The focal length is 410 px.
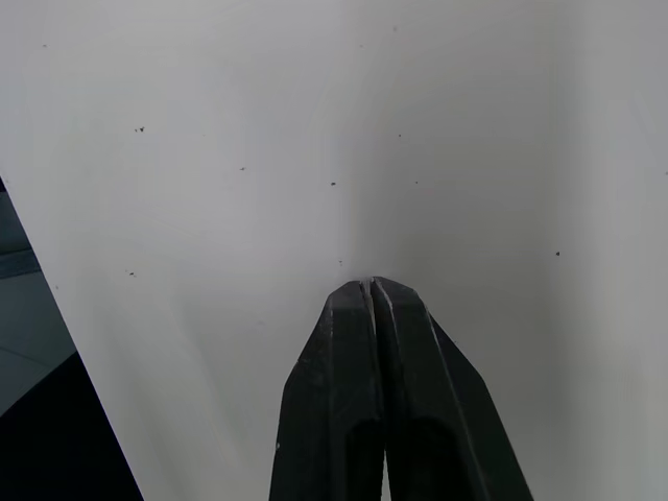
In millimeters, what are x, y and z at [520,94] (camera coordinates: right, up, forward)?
(39, 33, 85)

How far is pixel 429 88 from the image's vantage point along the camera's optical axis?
3.40 inches

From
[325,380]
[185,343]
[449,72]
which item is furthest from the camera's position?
[185,343]

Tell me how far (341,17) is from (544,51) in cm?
4.2

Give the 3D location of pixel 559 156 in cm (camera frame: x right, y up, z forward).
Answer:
(4.9, 2.1, 8.9)

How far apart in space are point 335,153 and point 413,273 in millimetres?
35

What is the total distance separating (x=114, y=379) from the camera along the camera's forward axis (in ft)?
0.403

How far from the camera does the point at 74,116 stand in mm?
97

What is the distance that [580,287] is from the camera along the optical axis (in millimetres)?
98

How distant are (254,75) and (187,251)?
0.047 metres

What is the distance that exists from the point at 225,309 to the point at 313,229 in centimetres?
3.3

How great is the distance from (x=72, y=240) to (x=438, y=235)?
0.097 m

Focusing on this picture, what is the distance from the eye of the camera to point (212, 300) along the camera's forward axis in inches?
4.27

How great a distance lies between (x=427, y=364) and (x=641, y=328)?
2.79 inches

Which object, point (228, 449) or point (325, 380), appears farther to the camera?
point (228, 449)

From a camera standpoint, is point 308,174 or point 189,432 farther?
point 189,432

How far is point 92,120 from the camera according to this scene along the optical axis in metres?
0.097

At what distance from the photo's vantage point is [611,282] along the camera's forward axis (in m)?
0.097

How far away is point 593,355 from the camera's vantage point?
0.104 metres

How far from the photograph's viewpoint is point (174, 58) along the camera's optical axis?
90 millimetres

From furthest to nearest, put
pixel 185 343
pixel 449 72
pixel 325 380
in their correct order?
pixel 185 343 → pixel 449 72 → pixel 325 380

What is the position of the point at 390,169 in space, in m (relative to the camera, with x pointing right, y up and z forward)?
(0.012, 0.019, 0.093)

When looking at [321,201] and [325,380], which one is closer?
[325,380]
